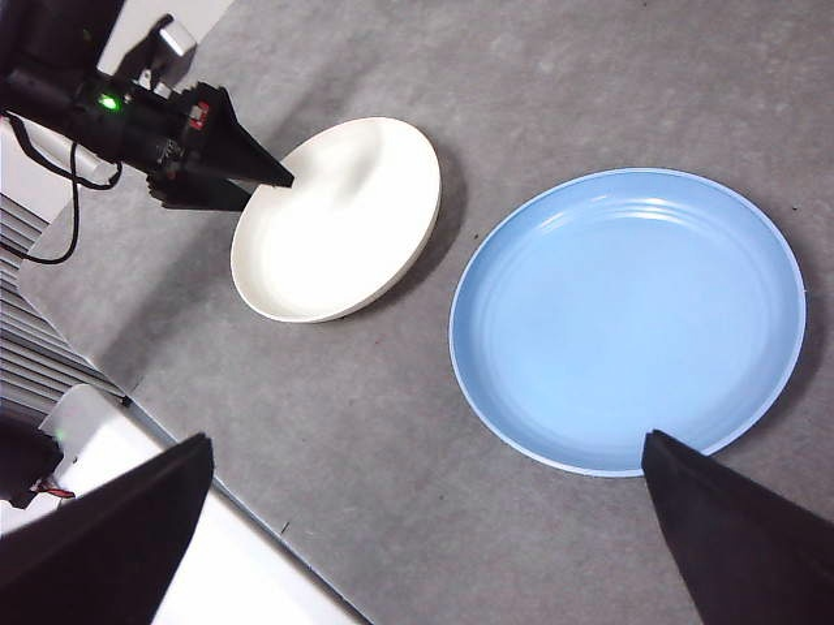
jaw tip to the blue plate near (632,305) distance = 10.6in
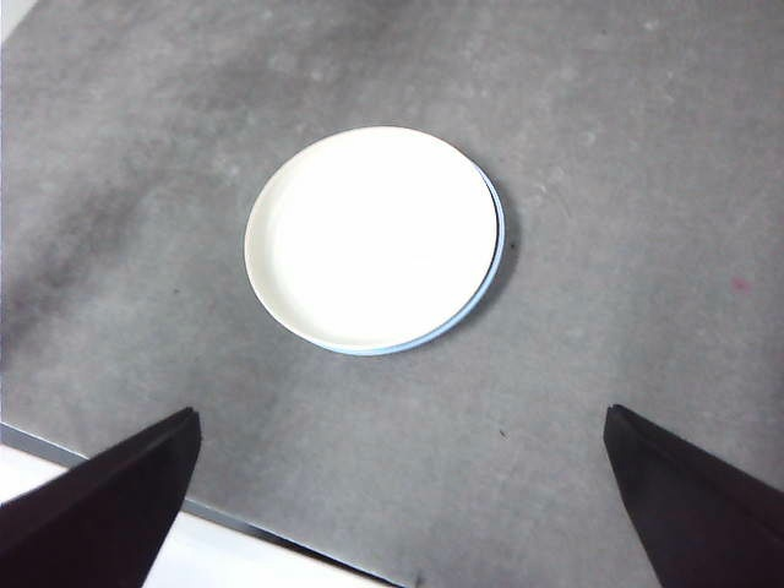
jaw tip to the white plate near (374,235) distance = 13.9in
